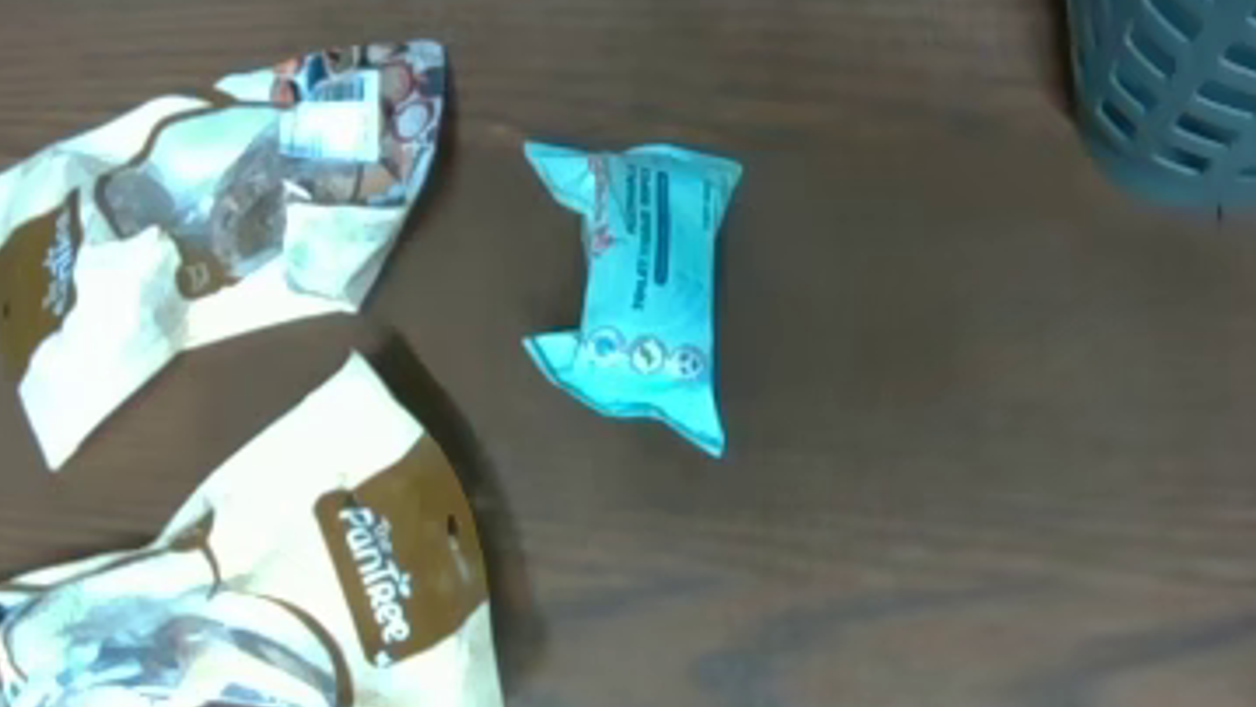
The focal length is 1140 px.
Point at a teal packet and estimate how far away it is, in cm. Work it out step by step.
Location: (634, 362)
Endpoints: (616, 419), (633, 150)
Apparent size = sqrt((633 - 616)^2 + (419 - 150)^2) = 270 px
True size ≈ 10.5 cm
Depth = focal length * true size / apparent size = 1140 * 10.5 / 270 = 44.3 cm
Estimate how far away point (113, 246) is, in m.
0.46
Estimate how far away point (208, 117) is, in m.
0.49
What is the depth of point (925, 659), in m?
0.40
